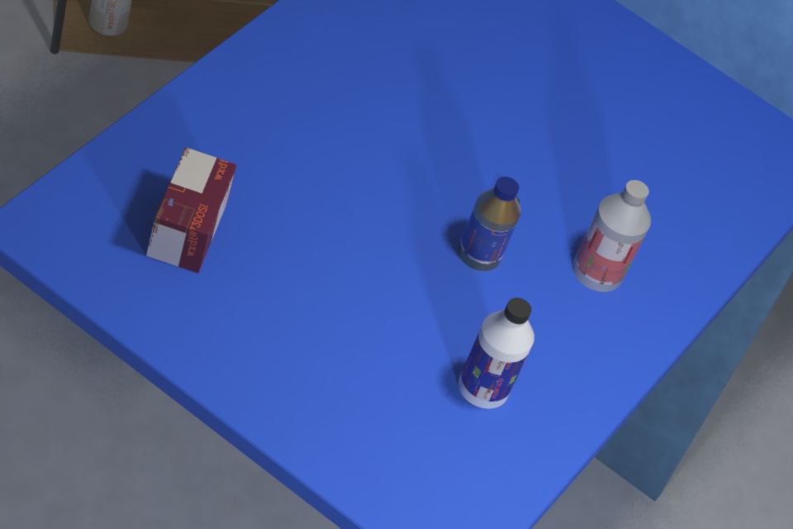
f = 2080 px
[INFO] measured depth of the box at pixel 191,210: 2.54 meters
[INFO] the bottle at pixel 613,238 depth value: 2.64 meters
[INFO] distance from camera to point 496,355: 2.47 meters
[INFO] camera depth of point 106,368: 3.58 meters
